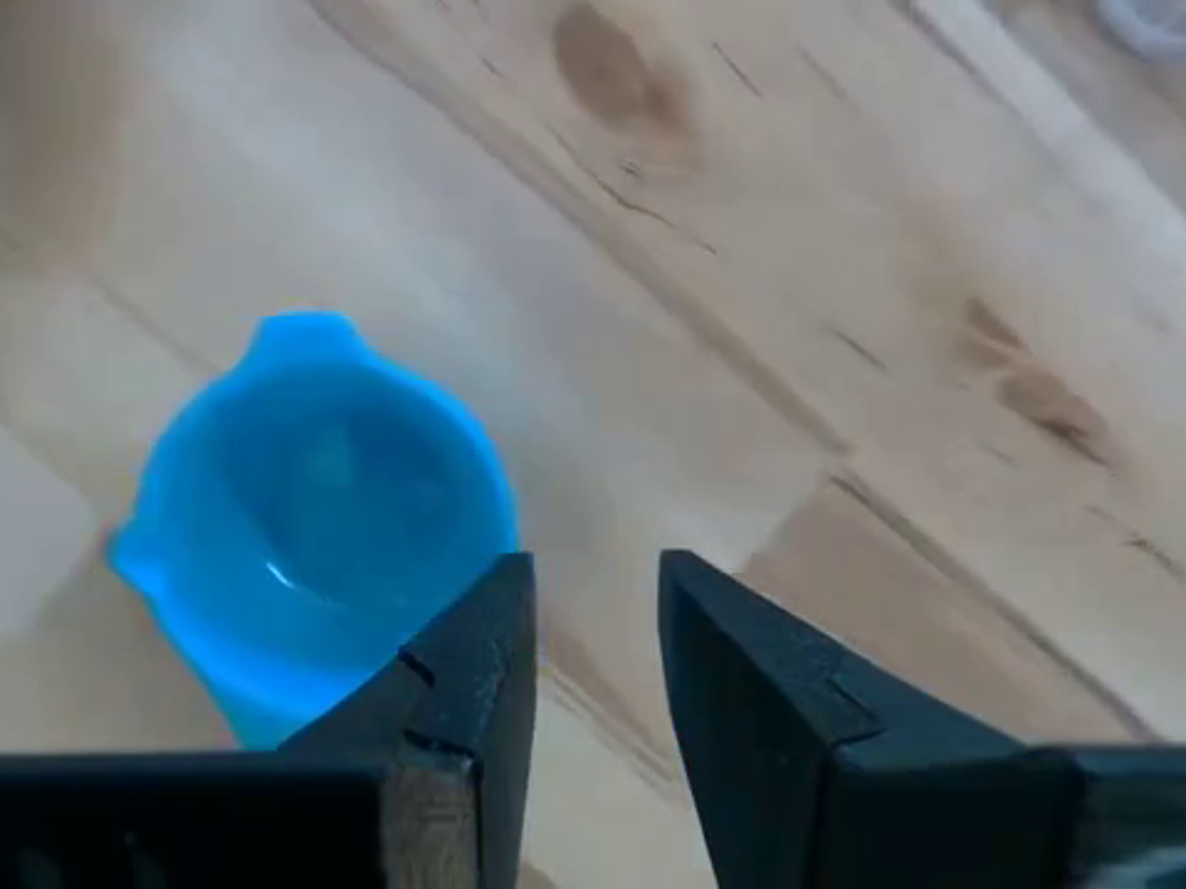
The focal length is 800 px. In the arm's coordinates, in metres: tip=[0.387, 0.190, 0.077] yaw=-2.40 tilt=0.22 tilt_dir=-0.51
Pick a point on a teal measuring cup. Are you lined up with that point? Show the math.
Teal measuring cup: pixel (317, 532)
Going straight down, the gripper lands at: (598, 472)
Gap right in the image ≈ -0.060 m
Gap up in the image ≈ -0.010 m
Image right, in the arm's axes = (cos(yaw), sin(yaw)) = (cos(-2.40), sin(-2.40)) = (-0.737, -0.675)
Image up, in the arm's axes = (-sin(yaw), cos(yaw)) = (0.675, -0.737)
Move = gap right * image right + gap up * image up = -0.060 * (-0.737, -0.675) + (-0.010) * (0.675, -0.737) = (0.037, 0.048) m
Target = tip + move = (0.387, 0.190) + (0.037, 0.048) = (0.424, 0.238) m
Distance to move = sqrt(0.037^2 + 0.048^2) = 0.061 m
Lined up (within 0.02 m)? 0.061 >= 0.02, so no
